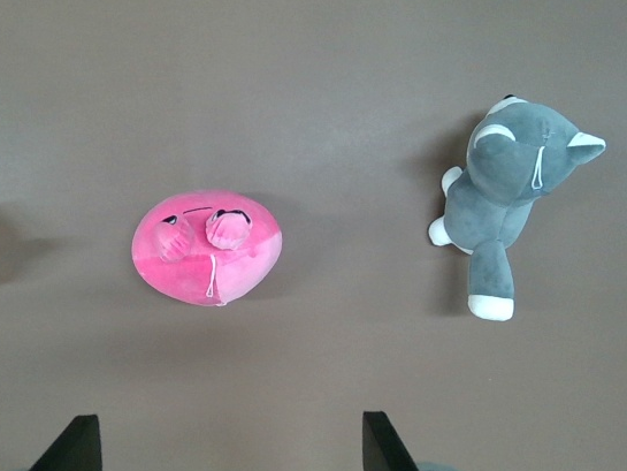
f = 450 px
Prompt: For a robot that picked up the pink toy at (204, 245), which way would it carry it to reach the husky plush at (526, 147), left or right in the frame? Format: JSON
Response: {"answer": "right"}

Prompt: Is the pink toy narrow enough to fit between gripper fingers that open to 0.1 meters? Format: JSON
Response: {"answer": false}

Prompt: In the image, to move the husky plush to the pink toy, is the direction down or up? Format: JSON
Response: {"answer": "down"}

